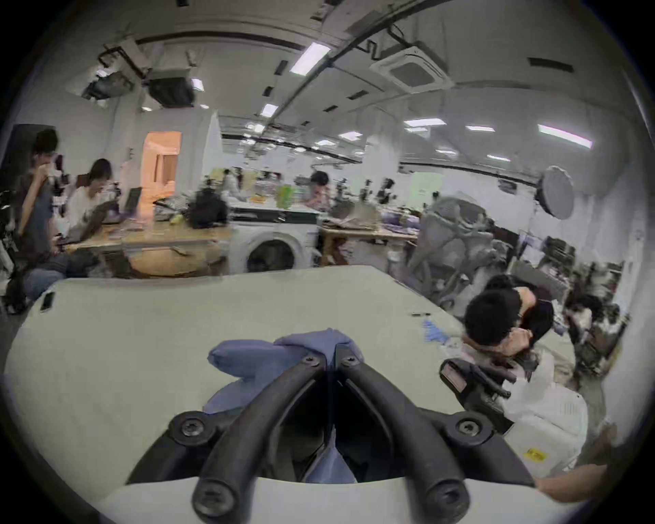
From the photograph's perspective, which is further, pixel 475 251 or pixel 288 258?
pixel 288 258

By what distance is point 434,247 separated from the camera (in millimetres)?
1031

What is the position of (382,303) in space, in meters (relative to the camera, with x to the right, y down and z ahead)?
(0.248, 0.186, 0.840)

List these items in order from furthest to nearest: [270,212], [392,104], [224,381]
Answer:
[392,104] → [270,212] → [224,381]

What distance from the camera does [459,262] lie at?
1.04 metres

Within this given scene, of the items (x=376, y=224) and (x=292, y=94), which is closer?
(x=376, y=224)

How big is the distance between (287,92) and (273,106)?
119.7 centimetres

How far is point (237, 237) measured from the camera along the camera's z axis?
1069mm

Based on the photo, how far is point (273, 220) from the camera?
1.14 meters

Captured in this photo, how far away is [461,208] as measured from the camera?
87.5 cm

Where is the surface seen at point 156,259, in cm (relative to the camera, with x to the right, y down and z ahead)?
(-124.1, -2.5, 105.0)

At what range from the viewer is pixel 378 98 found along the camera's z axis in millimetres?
5181

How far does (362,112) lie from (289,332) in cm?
792.9

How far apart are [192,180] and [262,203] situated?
4941 mm

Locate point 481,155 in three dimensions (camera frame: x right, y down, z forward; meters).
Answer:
(6.074, -4.236, 5.307)

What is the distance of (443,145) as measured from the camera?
19.807 feet

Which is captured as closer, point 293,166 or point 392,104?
point 392,104

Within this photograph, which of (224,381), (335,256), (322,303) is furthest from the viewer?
(335,256)

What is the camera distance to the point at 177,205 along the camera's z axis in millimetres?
934

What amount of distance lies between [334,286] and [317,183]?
153.1cm

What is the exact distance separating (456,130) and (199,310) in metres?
8.25

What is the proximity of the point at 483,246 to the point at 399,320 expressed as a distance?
741 mm

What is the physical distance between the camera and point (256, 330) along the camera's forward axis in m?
0.55
